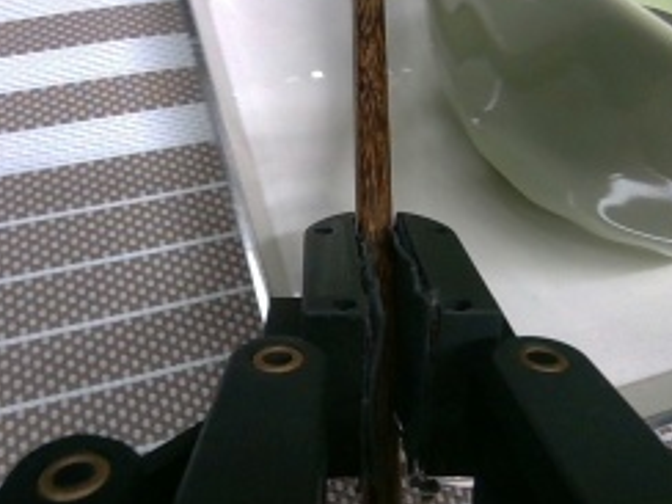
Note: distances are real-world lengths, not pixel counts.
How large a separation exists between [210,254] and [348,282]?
0.149ft

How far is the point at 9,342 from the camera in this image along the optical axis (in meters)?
0.104

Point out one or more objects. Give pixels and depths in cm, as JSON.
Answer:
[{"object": "white plate", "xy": [287, 81], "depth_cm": 14.0}, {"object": "brown wooden stick", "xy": [370, 81], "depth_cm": 12.1}, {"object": "green bowl", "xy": [670, 92], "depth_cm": 7.3}]

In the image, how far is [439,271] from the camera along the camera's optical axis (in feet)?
0.279

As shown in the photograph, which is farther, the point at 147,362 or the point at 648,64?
the point at 147,362

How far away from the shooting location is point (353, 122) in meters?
0.137

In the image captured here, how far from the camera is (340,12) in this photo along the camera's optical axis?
0.154 metres

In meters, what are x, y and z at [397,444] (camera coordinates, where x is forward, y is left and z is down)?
(0.087, -0.009, 0.028)

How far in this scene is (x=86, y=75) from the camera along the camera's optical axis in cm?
13.6

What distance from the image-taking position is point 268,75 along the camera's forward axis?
14.0 centimetres

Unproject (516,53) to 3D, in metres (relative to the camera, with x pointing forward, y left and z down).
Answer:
(0.088, -0.026, -0.029)

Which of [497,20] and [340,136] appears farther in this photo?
[340,136]

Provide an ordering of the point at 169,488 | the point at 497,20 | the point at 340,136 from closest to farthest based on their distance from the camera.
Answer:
the point at 169,488 → the point at 497,20 → the point at 340,136

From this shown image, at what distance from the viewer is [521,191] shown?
0.400ft

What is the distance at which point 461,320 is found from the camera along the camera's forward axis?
2.97 inches

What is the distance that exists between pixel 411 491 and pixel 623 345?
61 millimetres

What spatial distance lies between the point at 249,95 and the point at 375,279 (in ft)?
0.213

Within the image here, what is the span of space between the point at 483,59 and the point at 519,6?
0.051ft
